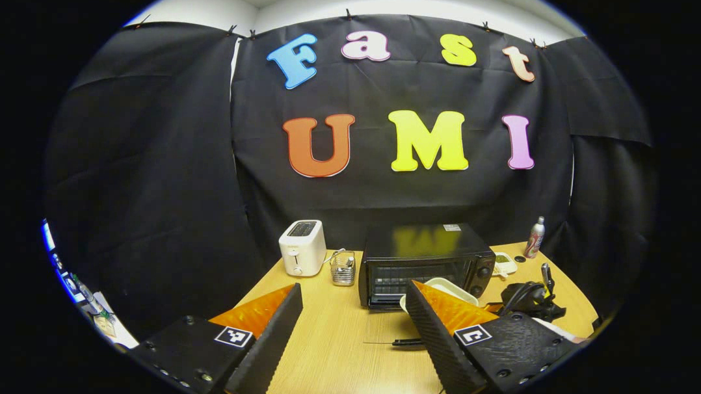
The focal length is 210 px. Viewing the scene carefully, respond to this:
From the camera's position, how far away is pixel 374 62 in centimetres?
68.3

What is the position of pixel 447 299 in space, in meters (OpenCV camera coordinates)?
(0.060, 0.072, 0.105)

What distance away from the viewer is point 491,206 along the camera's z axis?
750 mm

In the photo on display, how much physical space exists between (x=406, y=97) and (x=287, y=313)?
0.854m

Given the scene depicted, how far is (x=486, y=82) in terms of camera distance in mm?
646

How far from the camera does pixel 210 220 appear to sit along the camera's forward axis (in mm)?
701

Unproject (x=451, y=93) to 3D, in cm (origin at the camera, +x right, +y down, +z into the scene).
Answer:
(41.7, -49.3, 69.5)

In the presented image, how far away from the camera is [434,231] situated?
530mm

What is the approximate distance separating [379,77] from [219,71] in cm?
72.5

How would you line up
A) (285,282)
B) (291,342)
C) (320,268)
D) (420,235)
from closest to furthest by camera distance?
(291,342)
(420,235)
(285,282)
(320,268)

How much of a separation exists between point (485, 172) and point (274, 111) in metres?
0.931

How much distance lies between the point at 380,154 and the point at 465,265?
54.8cm

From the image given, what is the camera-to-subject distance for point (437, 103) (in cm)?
71.4

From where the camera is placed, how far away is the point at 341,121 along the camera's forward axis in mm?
767

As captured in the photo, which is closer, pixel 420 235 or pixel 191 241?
pixel 420 235

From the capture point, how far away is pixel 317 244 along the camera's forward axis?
2.166ft

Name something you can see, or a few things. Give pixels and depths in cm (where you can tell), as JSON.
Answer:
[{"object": "white plastic toaster", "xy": [302, 246], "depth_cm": 59.5}, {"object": "spray can", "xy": [535, 236]}, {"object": "small wire basket", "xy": [343, 267]}]

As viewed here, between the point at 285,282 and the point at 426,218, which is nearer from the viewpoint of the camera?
the point at 285,282
